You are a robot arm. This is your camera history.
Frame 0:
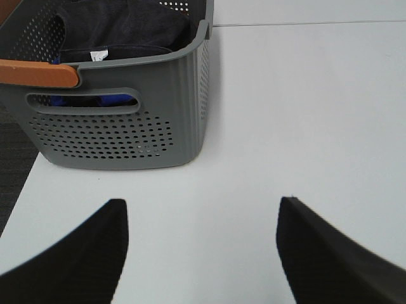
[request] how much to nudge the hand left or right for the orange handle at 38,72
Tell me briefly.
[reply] 0.15 meters to the left to line up with the orange handle at 38,72.
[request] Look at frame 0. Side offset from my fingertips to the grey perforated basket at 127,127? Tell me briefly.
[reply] I'd say 0.08 meters to the left.
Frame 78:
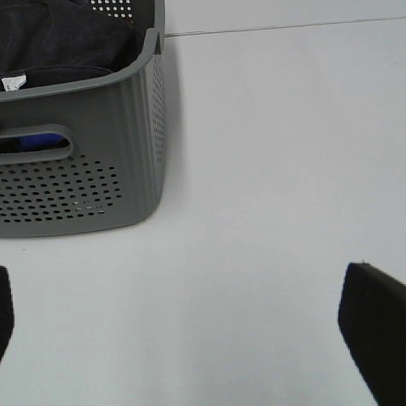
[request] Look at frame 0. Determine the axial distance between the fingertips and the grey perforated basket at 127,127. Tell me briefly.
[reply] 0.25 meters along the approach axis.
